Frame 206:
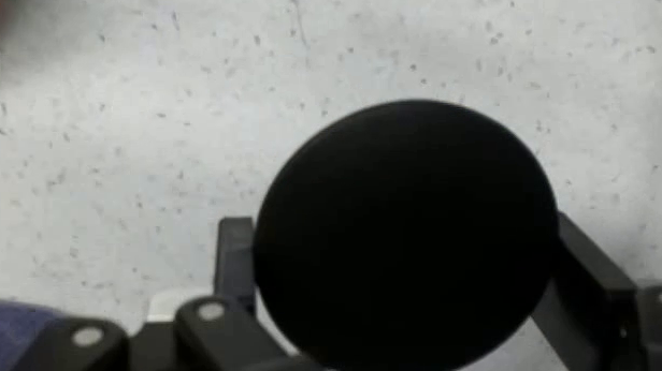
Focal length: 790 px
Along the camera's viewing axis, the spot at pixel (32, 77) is 0.270m out.
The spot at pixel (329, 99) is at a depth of 0.284m.
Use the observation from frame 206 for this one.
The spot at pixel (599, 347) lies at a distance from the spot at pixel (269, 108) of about 0.167m.
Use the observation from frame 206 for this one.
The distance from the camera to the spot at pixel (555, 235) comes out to 0.151m.
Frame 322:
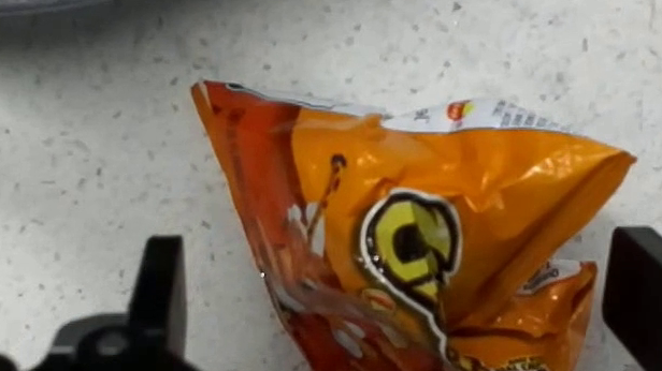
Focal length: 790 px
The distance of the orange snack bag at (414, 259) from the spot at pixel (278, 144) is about 0.047m.
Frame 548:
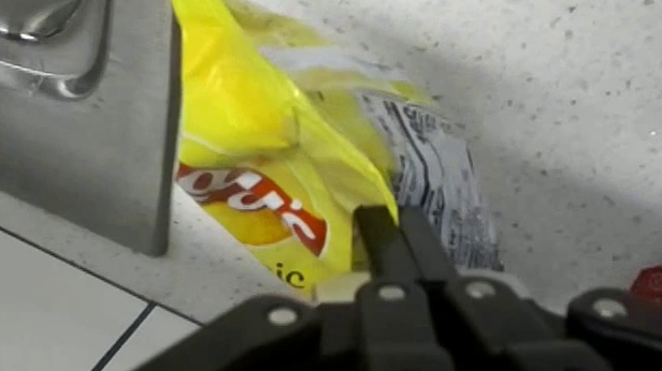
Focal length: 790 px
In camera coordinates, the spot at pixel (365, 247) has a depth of 0.156m.
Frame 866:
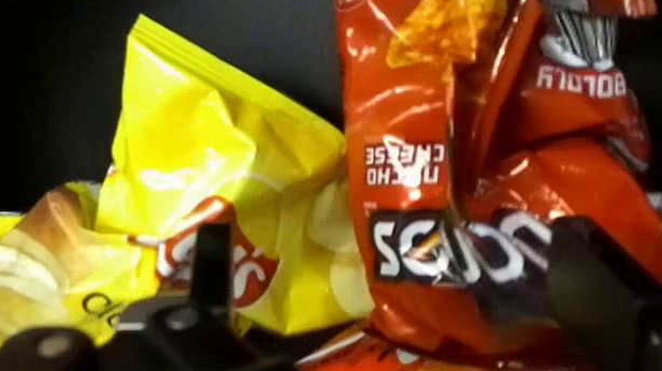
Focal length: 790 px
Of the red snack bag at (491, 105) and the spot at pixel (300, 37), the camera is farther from the spot at pixel (300, 37).
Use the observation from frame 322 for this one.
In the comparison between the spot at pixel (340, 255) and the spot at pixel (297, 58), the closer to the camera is the spot at pixel (340, 255).
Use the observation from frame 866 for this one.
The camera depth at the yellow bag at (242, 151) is 0.211m.
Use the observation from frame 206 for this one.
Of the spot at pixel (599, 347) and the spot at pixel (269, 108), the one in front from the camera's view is the spot at pixel (599, 347).
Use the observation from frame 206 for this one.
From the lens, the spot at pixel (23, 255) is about 0.291m away.
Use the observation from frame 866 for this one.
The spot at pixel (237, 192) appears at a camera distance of 0.210m.
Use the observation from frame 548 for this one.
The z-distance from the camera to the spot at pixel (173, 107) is 0.338m.
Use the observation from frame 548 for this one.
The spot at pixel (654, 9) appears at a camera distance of 0.244m.
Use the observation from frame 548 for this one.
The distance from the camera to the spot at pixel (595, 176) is 0.278m.
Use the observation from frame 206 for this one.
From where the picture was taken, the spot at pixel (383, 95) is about 0.285m away.
